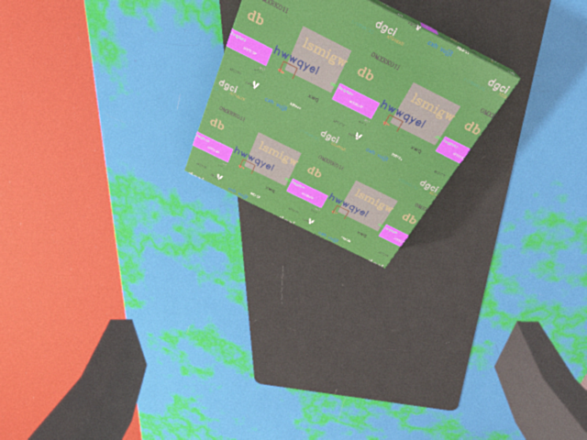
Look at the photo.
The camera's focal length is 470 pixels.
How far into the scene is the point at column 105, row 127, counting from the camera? 459mm
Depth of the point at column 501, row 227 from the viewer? 432mm
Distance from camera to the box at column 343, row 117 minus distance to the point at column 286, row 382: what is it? -213mm
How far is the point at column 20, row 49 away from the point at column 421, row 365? 1439mm
